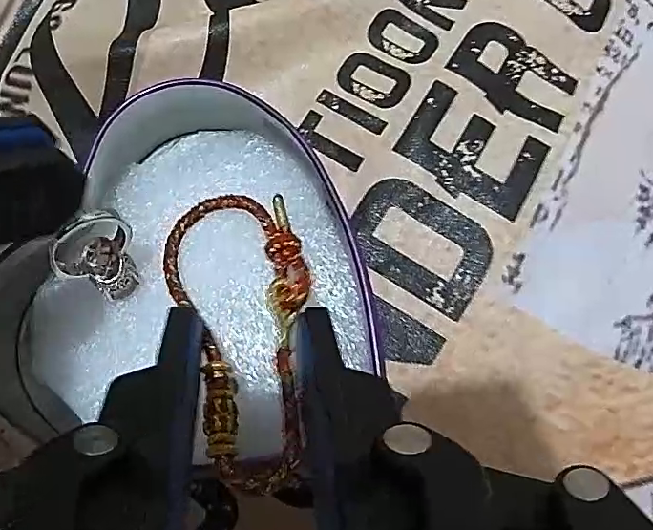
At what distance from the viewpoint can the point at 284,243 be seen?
13.8 cm

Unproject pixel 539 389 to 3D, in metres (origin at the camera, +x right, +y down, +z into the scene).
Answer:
(0.057, 0.034, 0.148)

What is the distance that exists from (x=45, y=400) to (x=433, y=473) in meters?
0.101

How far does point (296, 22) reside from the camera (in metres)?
0.176

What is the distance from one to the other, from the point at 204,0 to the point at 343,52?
55 millimetres

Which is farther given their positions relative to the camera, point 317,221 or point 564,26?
point 564,26

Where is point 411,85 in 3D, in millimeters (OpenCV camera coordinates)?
(27, -54, 173)

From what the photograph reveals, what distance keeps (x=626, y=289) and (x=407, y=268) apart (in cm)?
6.6

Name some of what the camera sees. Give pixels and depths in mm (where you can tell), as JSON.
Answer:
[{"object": "purple-rimmed heart-shaped box", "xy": [357, 259], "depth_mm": 130}, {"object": "silver ring", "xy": [99, 254]}, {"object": "red-and-gold braided cord bracelet", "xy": [248, 313]}]

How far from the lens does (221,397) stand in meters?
0.127

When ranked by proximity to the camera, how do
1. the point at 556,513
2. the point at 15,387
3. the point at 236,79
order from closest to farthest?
the point at 556,513, the point at 15,387, the point at 236,79

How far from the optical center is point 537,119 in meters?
0.171

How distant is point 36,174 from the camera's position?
3.84 inches

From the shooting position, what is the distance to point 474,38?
0.177 m

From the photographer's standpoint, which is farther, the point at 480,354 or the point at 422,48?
the point at 422,48

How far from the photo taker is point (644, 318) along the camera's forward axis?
0.152 metres

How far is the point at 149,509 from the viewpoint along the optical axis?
0.233 feet

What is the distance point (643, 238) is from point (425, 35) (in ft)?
0.309
